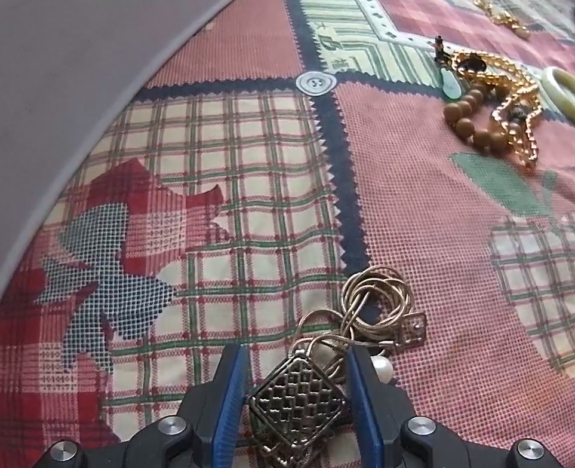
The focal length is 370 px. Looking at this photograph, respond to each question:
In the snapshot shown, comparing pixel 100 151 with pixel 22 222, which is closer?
pixel 22 222

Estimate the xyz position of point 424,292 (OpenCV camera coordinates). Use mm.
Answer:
(56, 23, 142)

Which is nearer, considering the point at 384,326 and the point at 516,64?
the point at 384,326

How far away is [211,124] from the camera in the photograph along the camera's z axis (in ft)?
0.575

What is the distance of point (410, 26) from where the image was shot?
25.5 cm

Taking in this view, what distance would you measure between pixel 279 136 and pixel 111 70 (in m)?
0.091

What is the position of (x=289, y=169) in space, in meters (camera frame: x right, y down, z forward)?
(0.001, -0.029, 0.165)

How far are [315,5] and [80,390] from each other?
0.964 feet

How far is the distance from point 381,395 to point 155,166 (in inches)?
5.27

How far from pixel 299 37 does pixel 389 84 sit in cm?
6.9

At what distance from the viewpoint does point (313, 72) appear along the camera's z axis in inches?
8.03

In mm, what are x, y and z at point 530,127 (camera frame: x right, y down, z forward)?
(168, -78, 209)

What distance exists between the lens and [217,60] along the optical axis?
203 mm

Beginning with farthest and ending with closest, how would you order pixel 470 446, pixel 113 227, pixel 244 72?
pixel 244 72 > pixel 113 227 > pixel 470 446

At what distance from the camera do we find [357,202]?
159 millimetres

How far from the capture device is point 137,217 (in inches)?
5.75

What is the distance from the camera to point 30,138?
11.7 cm

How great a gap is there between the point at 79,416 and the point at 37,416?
1.9 cm

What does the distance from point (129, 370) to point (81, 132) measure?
4.34 inches

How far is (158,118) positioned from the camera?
0.175 meters

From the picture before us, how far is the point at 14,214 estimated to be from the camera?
12.1 cm

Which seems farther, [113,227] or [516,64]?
[516,64]

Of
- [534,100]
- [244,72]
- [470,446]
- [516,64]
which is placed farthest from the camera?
[516,64]
